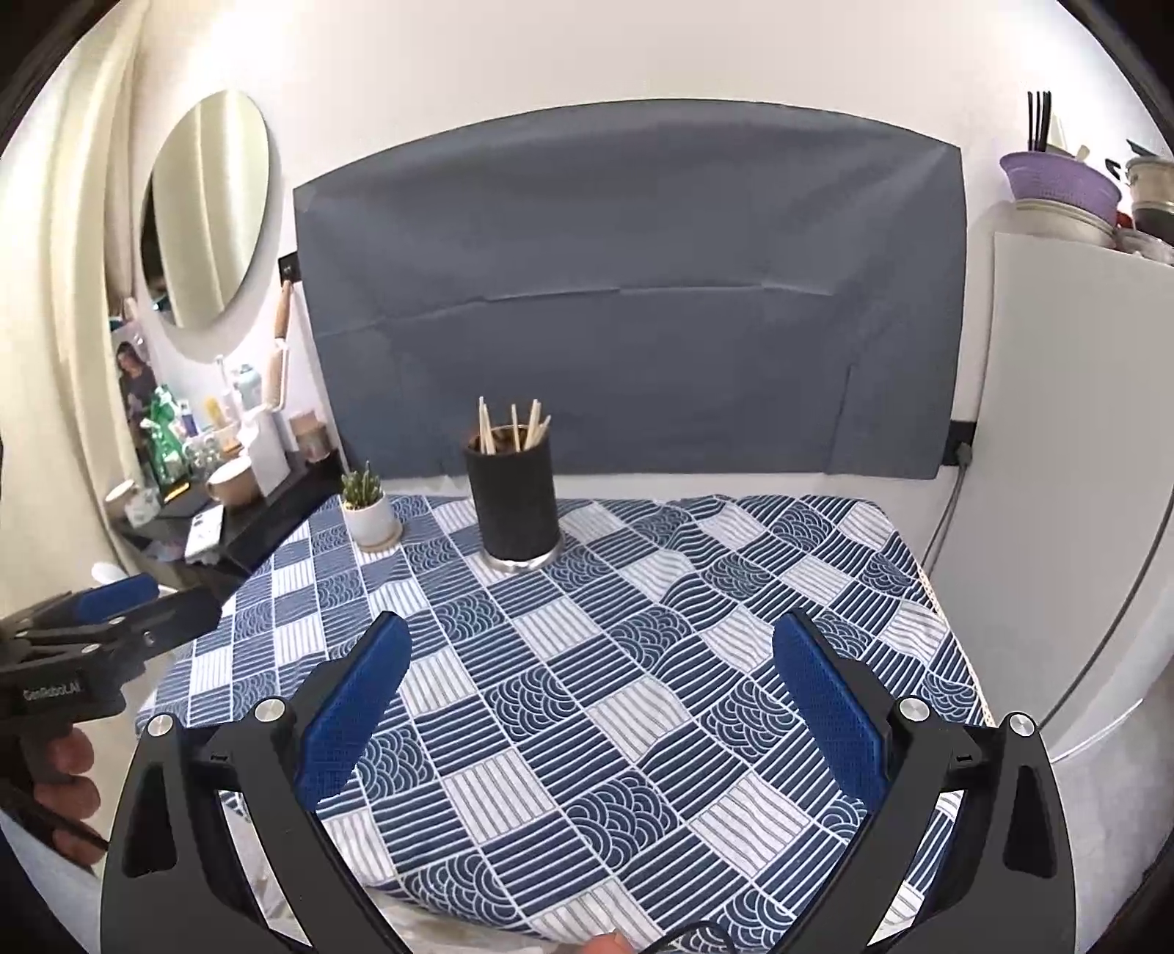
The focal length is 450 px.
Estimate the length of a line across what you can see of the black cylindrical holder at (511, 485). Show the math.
True size ≈ 19.0 cm
Edge pixels: (504, 426), (522, 570)
Size in pixels = sqrt((522 - 504)^2 + (570 - 426)^2) = 145 px
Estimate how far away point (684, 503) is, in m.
0.66
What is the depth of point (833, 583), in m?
0.49
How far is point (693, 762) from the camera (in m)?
0.33
